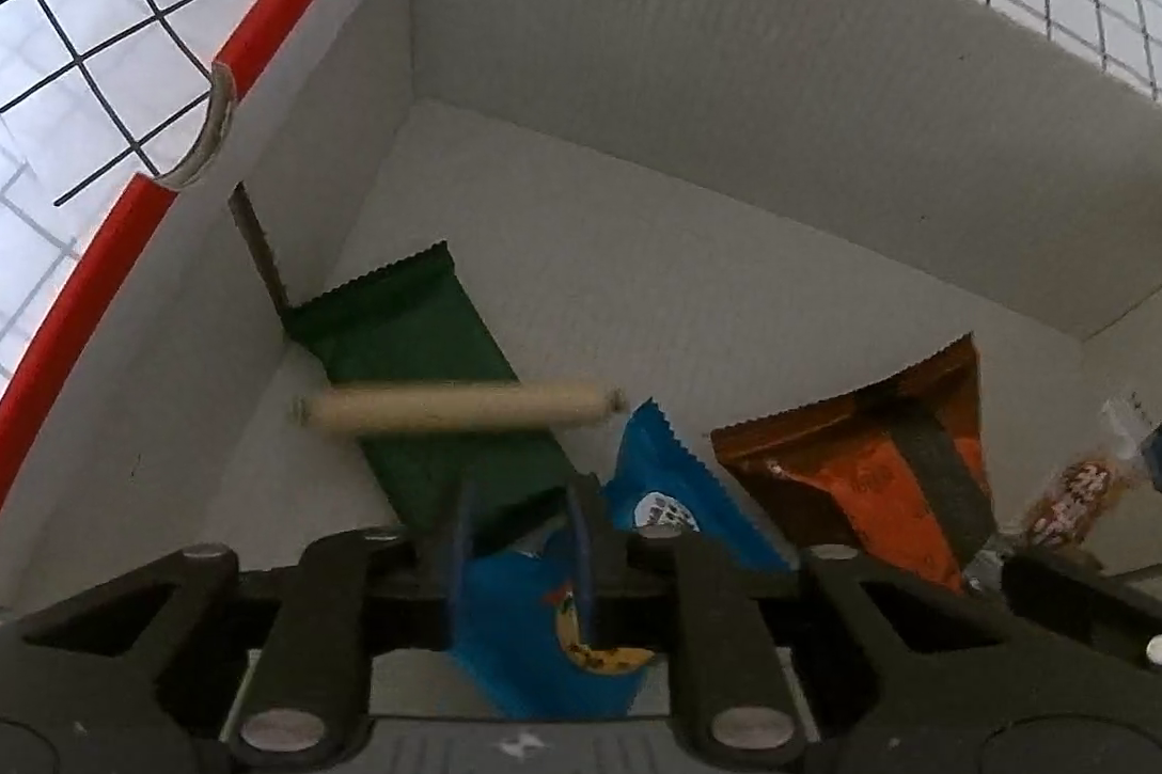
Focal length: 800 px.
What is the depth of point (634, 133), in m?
0.255
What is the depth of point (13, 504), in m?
0.112
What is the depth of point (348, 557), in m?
0.094
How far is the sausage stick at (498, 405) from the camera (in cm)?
22.6
